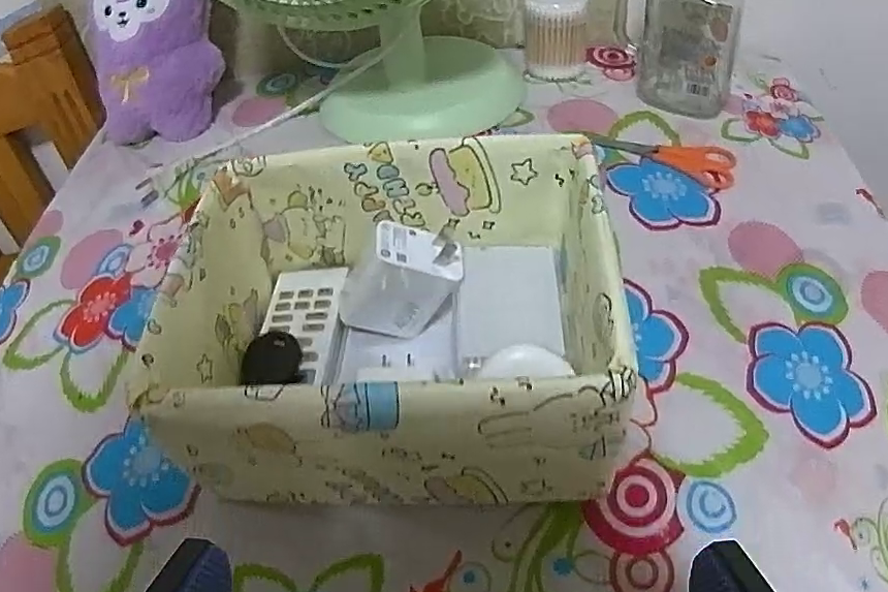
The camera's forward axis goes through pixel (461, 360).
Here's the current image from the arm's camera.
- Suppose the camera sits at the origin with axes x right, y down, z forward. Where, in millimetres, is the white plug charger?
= (-28, -42, 310)
